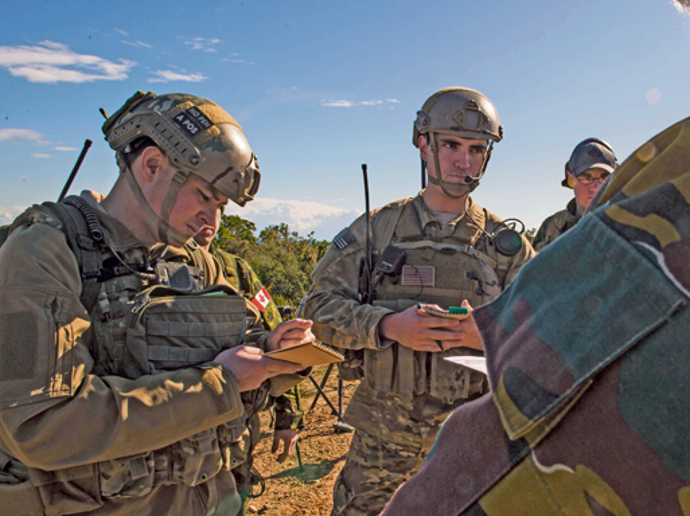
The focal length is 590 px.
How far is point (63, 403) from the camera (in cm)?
87.1
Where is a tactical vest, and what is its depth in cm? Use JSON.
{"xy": [433, 285], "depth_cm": 144.1}
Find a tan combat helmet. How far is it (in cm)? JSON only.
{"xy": [184, 148], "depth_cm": 103.4}
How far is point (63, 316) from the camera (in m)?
0.887
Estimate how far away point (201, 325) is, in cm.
105.0
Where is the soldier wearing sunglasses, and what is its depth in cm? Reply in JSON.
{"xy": [583, 186], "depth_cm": 212.5}
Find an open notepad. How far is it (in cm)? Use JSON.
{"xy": [307, 354], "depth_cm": 105.3}
